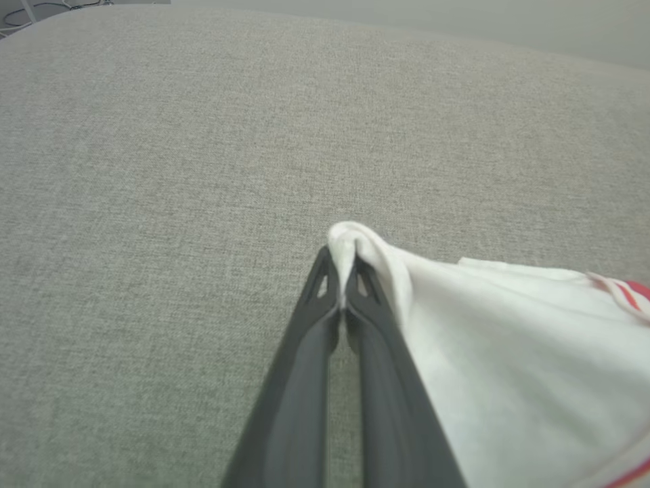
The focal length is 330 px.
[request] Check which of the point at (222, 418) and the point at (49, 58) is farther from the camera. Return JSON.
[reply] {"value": "point at (49, 58)"}
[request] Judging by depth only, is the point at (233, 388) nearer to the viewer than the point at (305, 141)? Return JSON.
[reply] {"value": true}
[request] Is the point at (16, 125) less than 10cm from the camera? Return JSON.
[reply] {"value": false}
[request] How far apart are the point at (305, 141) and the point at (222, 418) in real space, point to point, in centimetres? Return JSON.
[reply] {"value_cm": 14.4}
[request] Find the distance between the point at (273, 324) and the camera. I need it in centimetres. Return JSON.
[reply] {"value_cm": 13.0}
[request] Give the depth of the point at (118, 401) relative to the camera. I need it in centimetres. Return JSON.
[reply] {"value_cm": 11.4}
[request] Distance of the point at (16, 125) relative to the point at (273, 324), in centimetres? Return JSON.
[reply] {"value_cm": 20.2}
